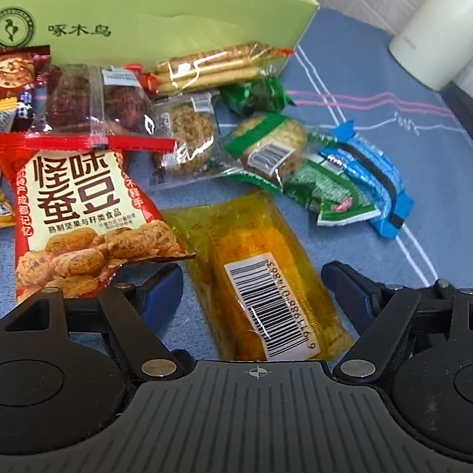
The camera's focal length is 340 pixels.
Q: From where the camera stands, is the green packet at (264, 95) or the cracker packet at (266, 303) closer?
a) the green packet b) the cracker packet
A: b
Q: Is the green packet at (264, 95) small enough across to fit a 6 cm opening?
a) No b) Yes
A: b
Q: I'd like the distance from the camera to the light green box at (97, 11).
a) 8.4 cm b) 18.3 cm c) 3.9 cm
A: b
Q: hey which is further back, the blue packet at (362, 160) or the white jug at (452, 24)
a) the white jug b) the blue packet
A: a
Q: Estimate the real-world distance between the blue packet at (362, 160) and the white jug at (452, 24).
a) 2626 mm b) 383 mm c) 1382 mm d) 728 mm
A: b
